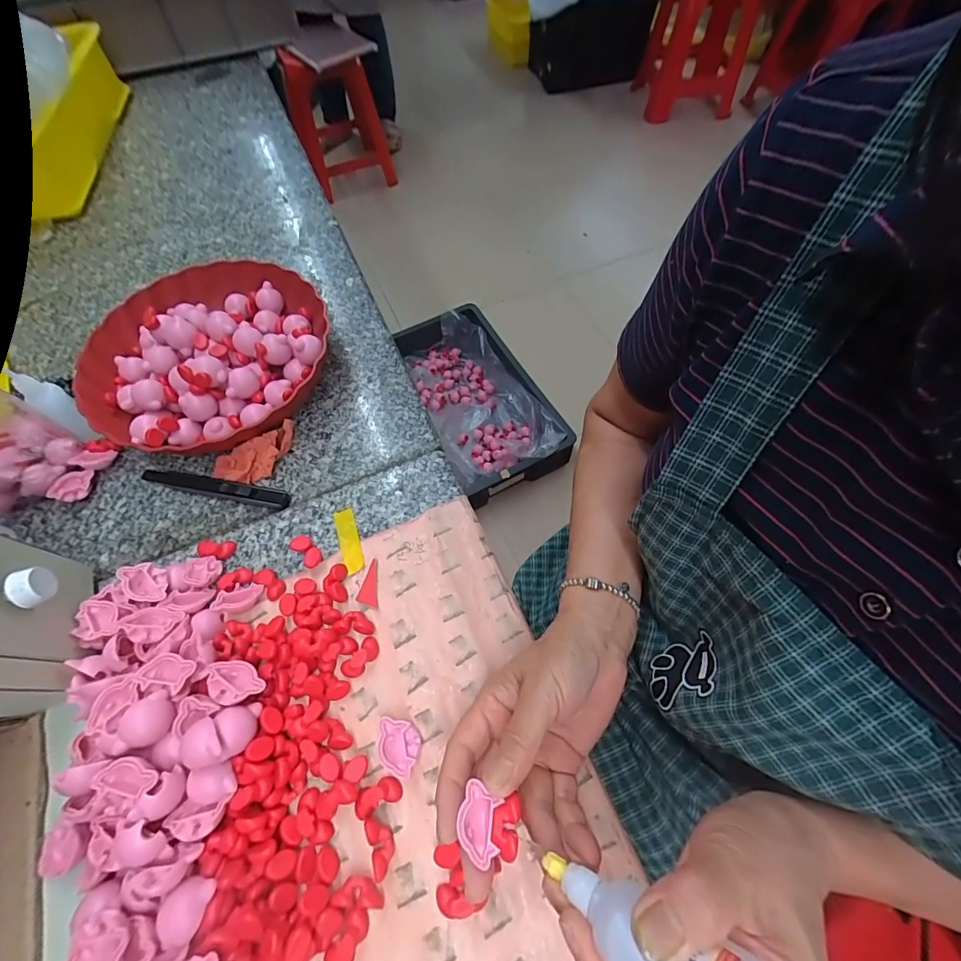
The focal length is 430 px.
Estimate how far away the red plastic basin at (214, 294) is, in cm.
45.3
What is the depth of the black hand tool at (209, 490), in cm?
40.9
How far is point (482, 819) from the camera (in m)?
0.231
